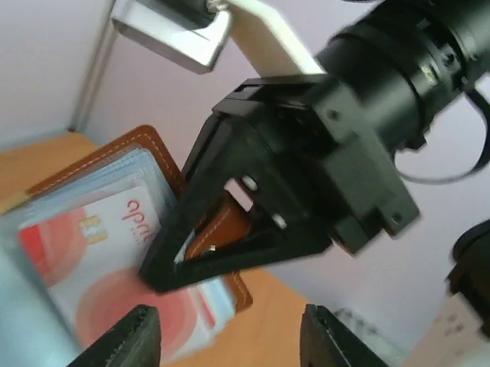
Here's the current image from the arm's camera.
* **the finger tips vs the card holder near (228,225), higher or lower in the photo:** lower
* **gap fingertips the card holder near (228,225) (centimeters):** 6.8
